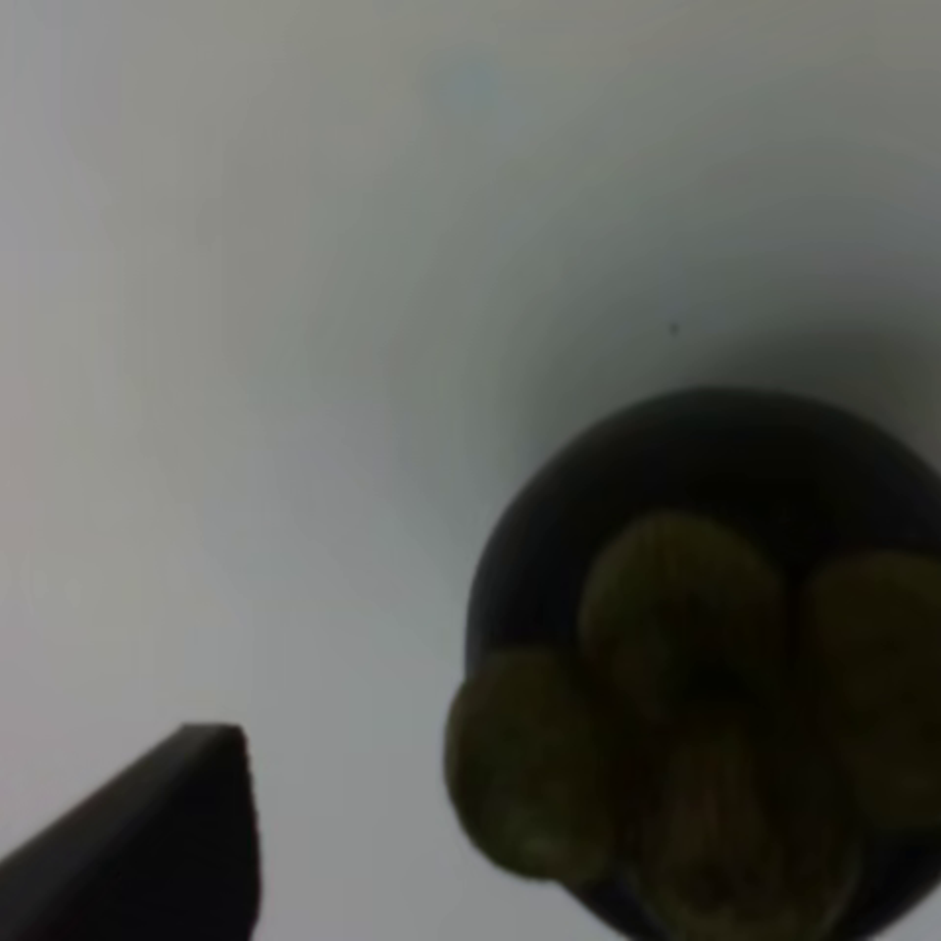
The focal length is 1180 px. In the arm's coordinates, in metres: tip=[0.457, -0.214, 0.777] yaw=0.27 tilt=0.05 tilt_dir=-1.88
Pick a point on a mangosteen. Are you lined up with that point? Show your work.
Mangosteen: pixel (742, 667)
Where the gripper would land: (666, 756)
Error right in the picture ~ 0.008 m
Error up in the picture ~ 0.006 m
Picture right, in the arm's axes = (cos(yaw), sin(yaw)) = (cos(0.27), sin(0.27)) = (0.964, 0.267)
Picture up, in the arm's axes = (-sin(yaw), cos(yaw)) = (-0.267, 0.964)
Move = error right * picture right + error up * picture up = 0.008 * (0.964, 0.267) + 0.006 * (-0.267, 0.964) = (0.006, 0.008) m
New position = tip + move = (0.457, -0.214) + (0.006, 0.008) = (0.463, -0.206) m
Distance to move = sqrt(0.006**2 + 0.008**2) = 0.010 m
Lined up (within 0.02 m)? 0.010 < 0.02, so yes
